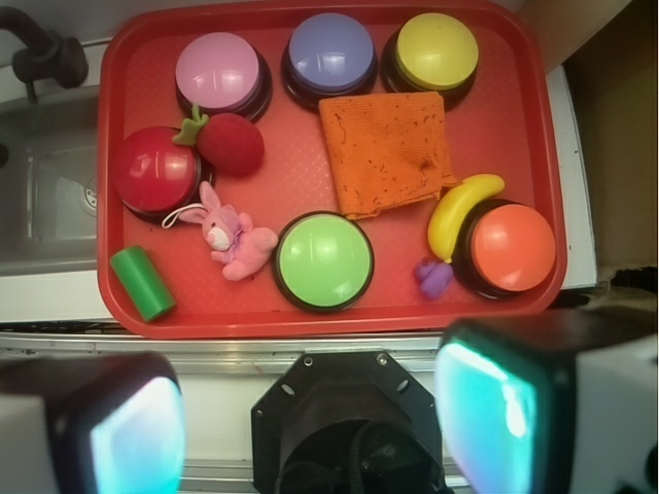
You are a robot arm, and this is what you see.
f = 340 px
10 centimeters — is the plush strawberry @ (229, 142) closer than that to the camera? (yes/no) No
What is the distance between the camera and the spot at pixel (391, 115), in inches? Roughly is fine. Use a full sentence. Seen from the camera, the spot at pixel (391, 115) lies at a depth of 11 inches.
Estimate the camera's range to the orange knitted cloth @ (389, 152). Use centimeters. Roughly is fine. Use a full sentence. In this image, the depth of the orange knitted cloth @ (389, 152) is roughly 29 centimeters.
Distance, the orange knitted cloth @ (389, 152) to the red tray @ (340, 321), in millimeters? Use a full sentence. The distance separating the orange knitted cloth @ (389, 152) and the red tray @ (340, 321) is roughly 151 millimeters.
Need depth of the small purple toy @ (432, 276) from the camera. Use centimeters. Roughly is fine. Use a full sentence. Measured from the camera, the small purple toy @ (432, 276) is 28 centimeters away.
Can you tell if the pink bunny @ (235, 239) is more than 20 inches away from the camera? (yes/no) No
